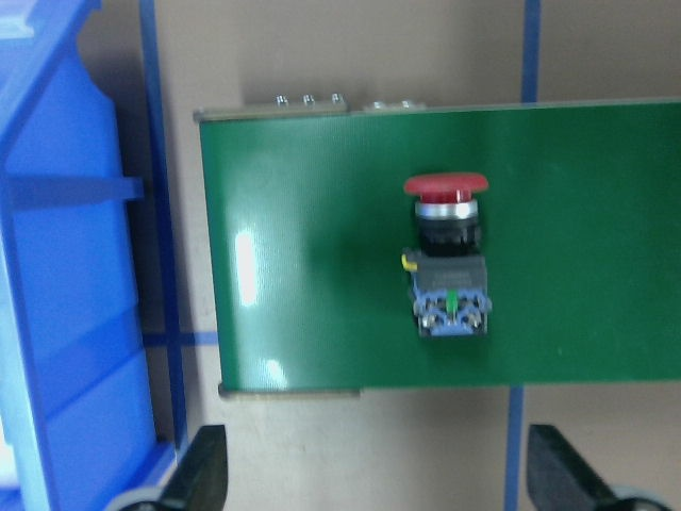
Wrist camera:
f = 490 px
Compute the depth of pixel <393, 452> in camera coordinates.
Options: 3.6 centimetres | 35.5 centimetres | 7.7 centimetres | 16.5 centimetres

35.5 centimetres

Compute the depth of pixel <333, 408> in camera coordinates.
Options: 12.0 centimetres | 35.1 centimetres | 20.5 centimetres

35.1 centimetres

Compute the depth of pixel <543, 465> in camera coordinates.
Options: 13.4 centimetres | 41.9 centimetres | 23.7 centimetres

13.4 centimetres

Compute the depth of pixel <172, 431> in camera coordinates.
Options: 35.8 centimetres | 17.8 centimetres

35.8 centimetres

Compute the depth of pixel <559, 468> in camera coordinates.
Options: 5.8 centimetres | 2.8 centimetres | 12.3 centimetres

12.3 centimetres

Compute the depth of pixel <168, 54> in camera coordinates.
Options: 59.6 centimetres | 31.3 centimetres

31.3 centimetres

